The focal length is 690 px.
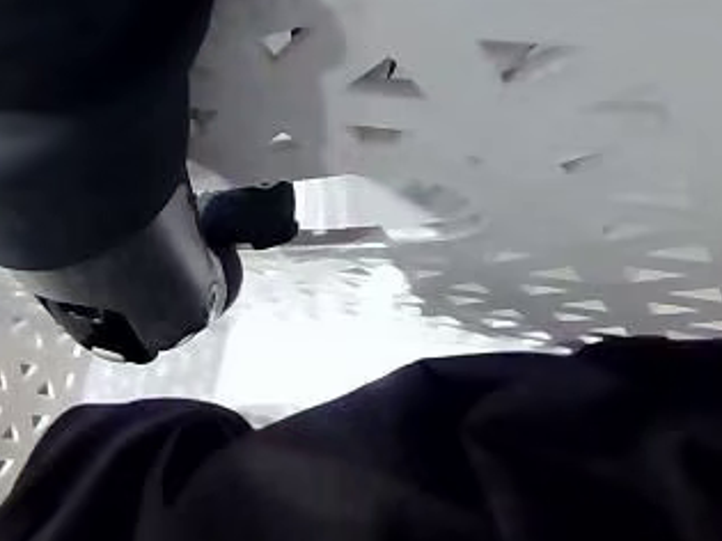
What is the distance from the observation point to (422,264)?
14.1cm

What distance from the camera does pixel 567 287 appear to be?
13.4cm

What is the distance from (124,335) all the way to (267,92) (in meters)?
0.041

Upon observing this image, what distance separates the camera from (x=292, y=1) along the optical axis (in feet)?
0.223

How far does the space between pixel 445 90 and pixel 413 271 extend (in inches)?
2.84

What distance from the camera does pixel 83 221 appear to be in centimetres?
6.8

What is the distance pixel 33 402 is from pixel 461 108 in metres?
0.210

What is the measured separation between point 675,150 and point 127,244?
62mm

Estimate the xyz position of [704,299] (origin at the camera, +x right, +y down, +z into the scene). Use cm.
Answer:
(5.4, 0.4, 12.2)

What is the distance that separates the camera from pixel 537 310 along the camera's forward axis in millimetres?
152

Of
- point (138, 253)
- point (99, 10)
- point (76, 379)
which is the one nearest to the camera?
point (99, 10)

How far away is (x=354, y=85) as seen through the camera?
0.079m

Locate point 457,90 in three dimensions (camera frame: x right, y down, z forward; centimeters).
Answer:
(1.1, -2.0, 7.8)

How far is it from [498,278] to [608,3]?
8.0 centimetres

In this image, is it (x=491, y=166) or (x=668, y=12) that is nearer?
(x=668, y=12)

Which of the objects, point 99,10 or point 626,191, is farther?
point 626,191

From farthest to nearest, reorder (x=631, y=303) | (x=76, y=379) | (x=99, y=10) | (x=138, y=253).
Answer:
1. (x=76, y=379)
2. (x=631, y=303)
3. (x=138, y=253)
4. (x=99, y=10)

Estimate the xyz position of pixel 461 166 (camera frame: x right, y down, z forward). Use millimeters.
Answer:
(13, -14, 93)

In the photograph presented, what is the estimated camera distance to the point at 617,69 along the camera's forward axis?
2.78 inches

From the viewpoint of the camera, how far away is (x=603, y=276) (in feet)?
0.406

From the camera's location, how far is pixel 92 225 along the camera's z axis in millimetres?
70
